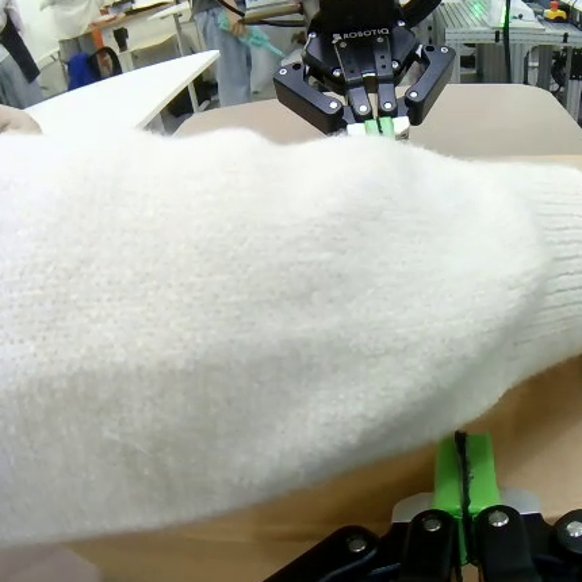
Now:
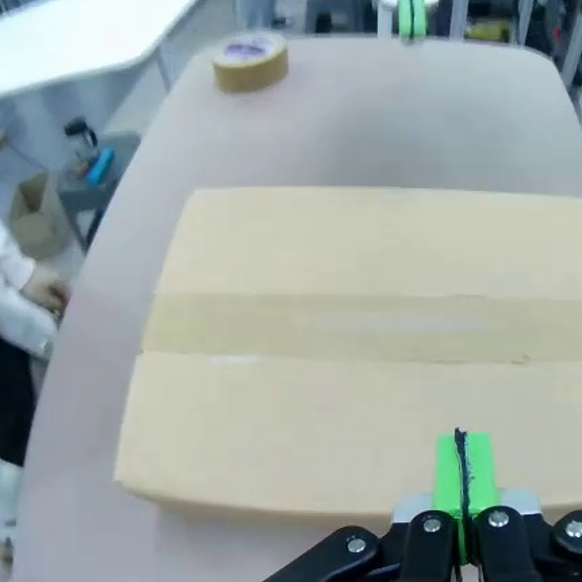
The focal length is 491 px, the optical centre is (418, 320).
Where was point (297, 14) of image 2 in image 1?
hidden
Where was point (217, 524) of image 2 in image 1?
out of view
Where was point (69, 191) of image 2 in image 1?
hidden
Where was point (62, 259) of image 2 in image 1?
hidden
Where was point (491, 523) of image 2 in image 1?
on the gripper
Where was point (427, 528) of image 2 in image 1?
on the gripper
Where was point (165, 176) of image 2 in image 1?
hidden
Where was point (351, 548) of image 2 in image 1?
on the gripper
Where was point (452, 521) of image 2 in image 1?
on the gripper
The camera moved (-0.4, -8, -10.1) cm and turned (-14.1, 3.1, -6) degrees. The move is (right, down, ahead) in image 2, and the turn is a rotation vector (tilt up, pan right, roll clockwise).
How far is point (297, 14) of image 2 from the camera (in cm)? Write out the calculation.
Same point in image 1: hidden, so can't triangulate
Depth ≈ 257.0 cm
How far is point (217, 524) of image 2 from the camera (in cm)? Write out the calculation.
Same point in image 1: out of view, so can't triangulate
Depth ≈ 34.3 cm
